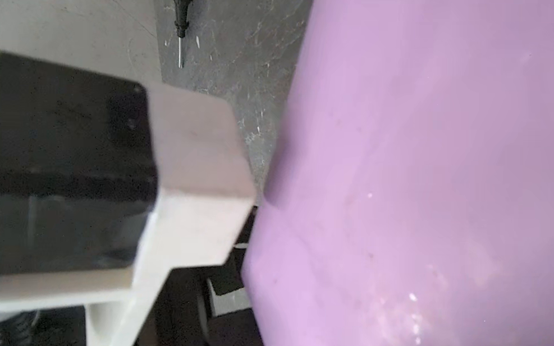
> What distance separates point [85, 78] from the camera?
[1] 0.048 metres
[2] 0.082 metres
2
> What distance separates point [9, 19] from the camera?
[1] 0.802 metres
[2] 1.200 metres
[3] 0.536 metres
3
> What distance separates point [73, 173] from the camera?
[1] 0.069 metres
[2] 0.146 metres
1
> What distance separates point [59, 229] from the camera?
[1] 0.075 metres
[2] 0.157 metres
1
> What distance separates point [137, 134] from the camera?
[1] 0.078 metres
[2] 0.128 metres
1
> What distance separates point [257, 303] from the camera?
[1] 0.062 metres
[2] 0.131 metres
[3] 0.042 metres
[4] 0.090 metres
2
